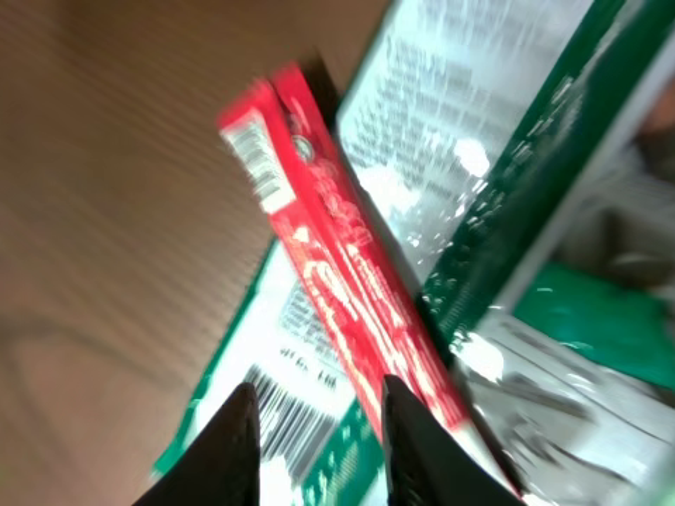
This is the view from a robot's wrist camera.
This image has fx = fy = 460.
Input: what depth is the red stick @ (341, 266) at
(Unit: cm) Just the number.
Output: 13.9
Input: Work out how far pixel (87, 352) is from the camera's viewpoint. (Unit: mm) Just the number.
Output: 196
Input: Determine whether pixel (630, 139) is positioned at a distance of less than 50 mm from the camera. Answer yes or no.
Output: No.
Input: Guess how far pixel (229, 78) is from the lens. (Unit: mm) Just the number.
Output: 163
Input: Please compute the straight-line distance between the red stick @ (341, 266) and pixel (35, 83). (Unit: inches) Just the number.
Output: 6.3
